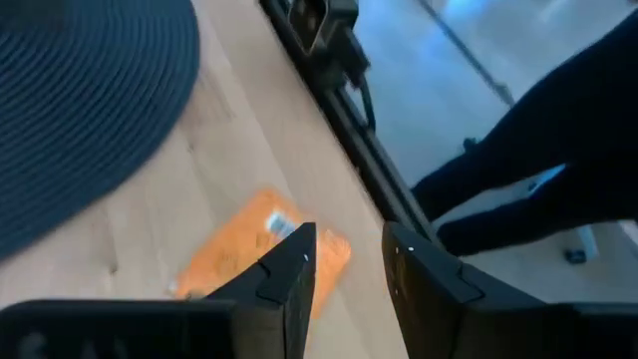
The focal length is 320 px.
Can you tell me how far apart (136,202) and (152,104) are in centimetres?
6.9

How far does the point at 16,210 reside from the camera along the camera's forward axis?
15.2cm

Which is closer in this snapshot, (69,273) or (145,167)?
(69,273)

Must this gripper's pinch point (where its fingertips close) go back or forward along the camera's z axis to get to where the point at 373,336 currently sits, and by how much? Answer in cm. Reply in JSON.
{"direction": "forward", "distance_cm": 6.2}

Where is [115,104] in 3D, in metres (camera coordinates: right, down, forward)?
(-0.127, -0.048, 0.196)

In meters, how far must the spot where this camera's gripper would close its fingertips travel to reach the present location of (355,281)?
0.084

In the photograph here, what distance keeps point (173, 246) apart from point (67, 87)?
4.81 inches

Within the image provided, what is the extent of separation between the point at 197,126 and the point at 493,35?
2335mm

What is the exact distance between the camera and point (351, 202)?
0.211m

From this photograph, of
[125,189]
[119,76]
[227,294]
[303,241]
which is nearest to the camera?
[227,294]

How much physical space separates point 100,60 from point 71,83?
2.6cm

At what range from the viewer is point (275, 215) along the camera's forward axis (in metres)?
0.191

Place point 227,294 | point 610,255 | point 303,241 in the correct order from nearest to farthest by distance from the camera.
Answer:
1. point 227,294
2. point 303,241
3. point 610,255

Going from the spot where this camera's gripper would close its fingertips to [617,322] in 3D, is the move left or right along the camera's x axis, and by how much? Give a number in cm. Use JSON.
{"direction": "right", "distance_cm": 2.1}

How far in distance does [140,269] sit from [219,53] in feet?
0.549

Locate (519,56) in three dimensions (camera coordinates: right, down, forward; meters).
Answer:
(1.224, -0.783, 1.973)

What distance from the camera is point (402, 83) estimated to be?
1.522 metres

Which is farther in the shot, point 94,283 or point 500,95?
point 500,95

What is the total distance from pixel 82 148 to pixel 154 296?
0.307 feet

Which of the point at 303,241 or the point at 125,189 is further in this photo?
the point at 125,189

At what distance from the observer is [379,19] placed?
68.98 inches

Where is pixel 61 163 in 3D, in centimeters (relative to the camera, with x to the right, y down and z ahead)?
(-13.9, -1.1, 17.0)

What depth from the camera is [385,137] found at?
4.307 ft

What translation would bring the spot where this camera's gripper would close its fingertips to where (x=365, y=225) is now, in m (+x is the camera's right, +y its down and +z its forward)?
(0.018, 0.008, 0.096)

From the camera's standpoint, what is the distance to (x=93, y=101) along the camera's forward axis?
193 mm

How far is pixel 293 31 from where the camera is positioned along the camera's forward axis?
260 millimetres

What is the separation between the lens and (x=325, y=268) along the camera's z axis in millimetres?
183
